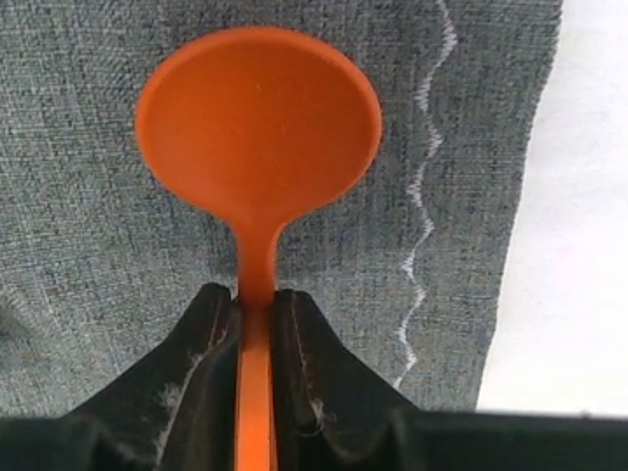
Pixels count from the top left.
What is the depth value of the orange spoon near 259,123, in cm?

It's 11.1 cm away.

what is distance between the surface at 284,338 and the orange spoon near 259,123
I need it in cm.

Roughly 3.5 cm in a straight line.

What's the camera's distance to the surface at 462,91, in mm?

I'd say 134 mm.

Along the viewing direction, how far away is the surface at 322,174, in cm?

It's roughly 11.9 cm from the lens.

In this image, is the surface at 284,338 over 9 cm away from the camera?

Yes

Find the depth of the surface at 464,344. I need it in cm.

18.4 cm.

